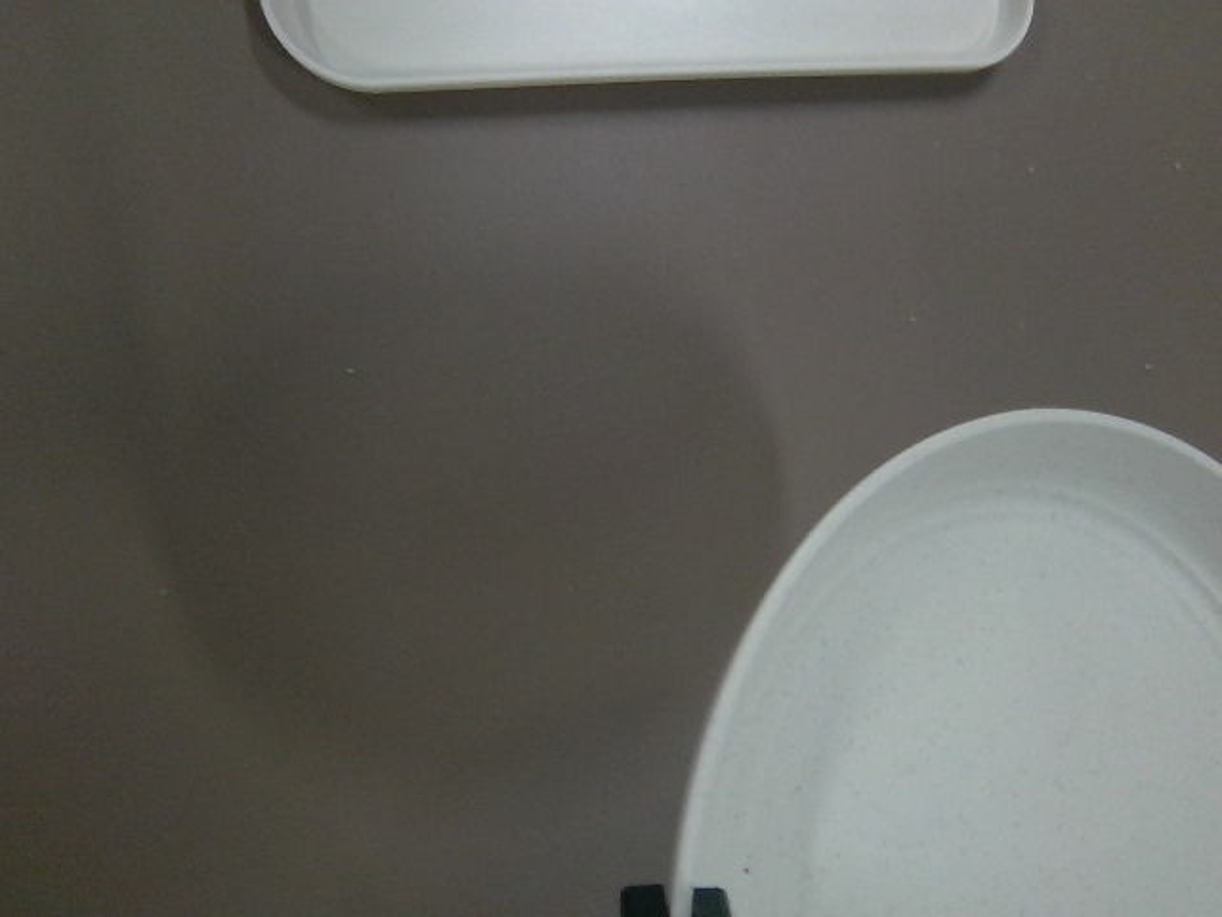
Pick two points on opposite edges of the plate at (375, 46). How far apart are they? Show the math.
True span ≈ 28.7 cm
Opposite edges: (285, 45), (1014, 45)
Span in pixels = 1014 - 285 = 729 px
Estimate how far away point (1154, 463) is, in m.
0.202
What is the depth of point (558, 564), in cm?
32.9
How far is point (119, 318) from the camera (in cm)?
29.4
